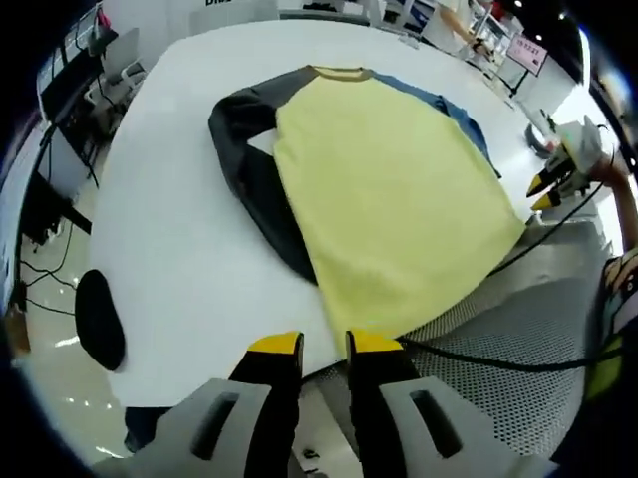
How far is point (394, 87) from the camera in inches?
13.12

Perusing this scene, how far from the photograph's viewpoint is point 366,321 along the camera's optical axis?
16.7cm

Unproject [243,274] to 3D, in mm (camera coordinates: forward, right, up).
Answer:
(168, -67, -30)

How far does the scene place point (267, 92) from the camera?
10.01 inches

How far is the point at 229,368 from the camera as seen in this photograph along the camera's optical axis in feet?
0.45

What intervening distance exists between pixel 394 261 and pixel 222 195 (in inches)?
6.96

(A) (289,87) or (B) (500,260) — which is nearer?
(B) (500,260)

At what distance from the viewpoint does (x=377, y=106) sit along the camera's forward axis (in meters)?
0.28

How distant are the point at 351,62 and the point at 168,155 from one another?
0.43 m

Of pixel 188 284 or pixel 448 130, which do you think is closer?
pixel 188 284

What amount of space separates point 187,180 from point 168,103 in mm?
225

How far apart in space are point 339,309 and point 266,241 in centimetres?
8.5

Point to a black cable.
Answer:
(506, 365)

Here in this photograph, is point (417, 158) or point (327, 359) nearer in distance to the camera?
point (327, 359)

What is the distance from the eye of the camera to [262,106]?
0.22 meters

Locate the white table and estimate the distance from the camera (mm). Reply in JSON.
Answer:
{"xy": [179, 229], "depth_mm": 170}

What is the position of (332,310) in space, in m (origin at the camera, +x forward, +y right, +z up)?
(0.166, 0.007, -0.059)

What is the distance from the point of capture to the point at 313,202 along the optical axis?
19.6cm

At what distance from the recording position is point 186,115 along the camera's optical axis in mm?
229
